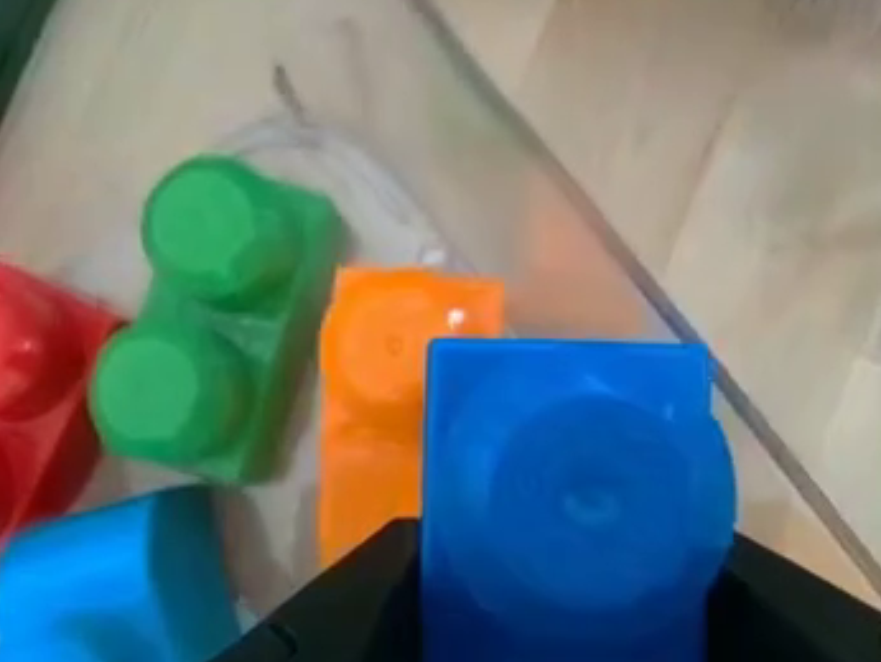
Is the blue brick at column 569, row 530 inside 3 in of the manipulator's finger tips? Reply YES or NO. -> YES.
